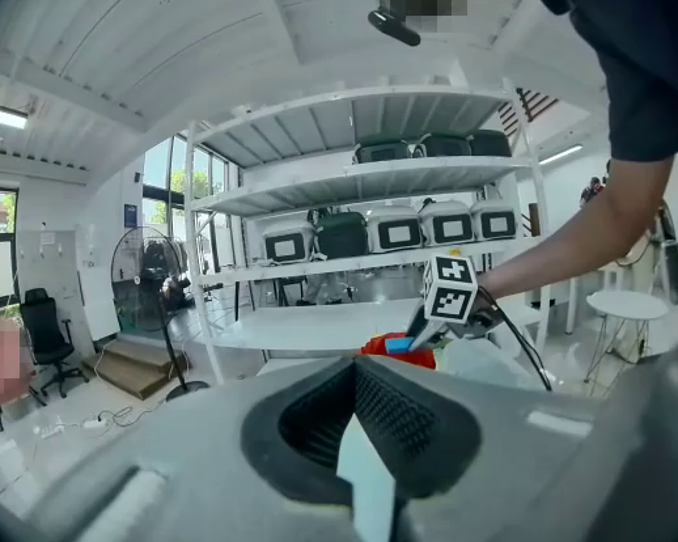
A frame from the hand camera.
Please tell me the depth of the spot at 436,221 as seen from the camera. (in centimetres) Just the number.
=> 94.1
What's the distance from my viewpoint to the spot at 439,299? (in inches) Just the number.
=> 10.1
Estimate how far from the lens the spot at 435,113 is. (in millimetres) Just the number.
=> 917
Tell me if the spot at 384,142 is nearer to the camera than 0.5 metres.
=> No
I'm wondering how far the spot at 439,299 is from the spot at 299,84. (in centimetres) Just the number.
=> 203.2
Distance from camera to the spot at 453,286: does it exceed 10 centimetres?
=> Yes
